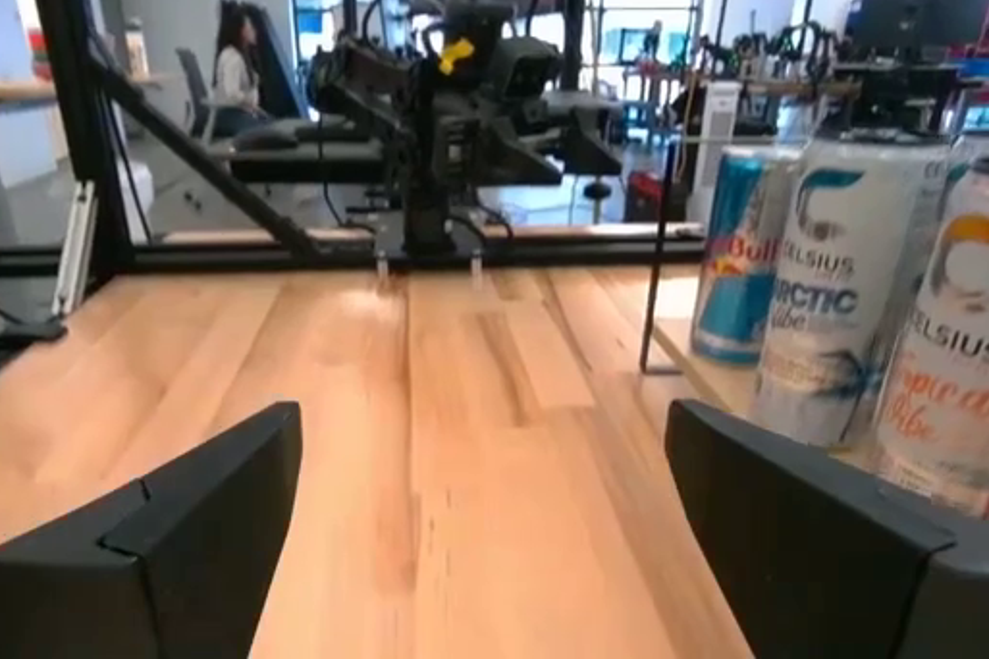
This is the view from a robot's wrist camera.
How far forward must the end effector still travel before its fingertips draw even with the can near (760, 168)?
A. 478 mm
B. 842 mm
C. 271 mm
C
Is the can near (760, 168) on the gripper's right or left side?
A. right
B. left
A
